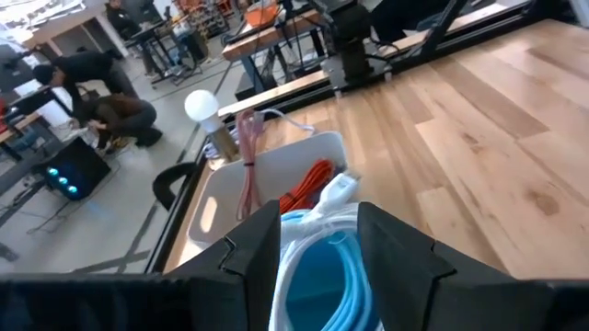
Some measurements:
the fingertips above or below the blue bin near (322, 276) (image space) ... above
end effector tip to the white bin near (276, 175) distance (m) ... 0.320
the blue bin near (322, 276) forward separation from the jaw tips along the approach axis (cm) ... 12.9
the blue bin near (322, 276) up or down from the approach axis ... down
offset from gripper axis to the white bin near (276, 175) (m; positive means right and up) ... (-0.040, -0.100)
